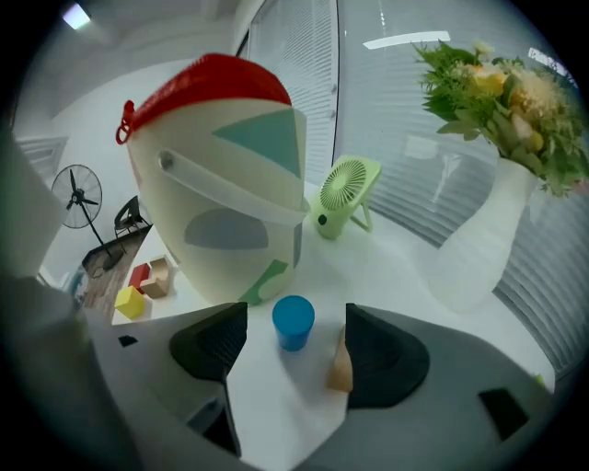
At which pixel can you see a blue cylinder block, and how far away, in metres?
[293, 322], 0.081 metres

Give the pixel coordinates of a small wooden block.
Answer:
(340,365)

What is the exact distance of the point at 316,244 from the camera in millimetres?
251

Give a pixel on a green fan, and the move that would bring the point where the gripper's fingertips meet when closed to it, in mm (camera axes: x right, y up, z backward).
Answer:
(346, 191), offset (101, 134, -134)

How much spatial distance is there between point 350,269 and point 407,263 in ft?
0.379

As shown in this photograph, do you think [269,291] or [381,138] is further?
[381,138]

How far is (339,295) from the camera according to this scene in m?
0.167

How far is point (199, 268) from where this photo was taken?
0.351 ft

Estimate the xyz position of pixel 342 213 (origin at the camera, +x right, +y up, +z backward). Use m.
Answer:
(0.084, 0.039, -0.237)

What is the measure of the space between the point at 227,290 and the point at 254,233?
0.071m

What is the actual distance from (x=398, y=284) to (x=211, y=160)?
0.838ft

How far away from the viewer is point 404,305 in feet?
0.480

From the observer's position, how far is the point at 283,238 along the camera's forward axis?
0.132m

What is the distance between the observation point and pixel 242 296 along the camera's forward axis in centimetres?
13.7

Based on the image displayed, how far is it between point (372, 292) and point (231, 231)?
187 mm

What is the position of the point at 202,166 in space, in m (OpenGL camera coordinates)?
(-0.052, 0.039, -0.064)

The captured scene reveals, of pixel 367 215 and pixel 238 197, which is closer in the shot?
pixel 238 197

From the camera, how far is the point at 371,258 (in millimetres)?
221

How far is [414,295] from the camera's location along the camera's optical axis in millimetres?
156

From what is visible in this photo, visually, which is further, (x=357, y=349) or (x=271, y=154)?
(x=271, y=154)

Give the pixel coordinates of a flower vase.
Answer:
(478, 240)
